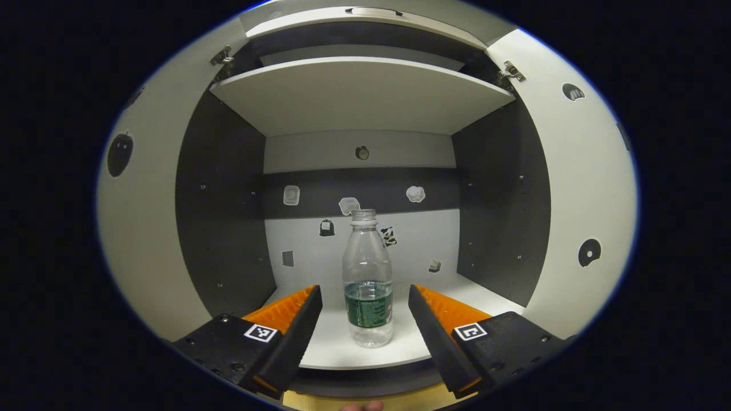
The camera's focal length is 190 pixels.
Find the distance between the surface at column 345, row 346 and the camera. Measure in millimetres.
199 mm
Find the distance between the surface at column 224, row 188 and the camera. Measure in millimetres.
220 mm
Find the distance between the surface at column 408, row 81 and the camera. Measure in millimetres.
213 mm
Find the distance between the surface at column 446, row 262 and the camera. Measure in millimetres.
433 mm
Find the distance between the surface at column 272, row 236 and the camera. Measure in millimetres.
375 mm
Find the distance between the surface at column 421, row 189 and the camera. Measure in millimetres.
419 mm
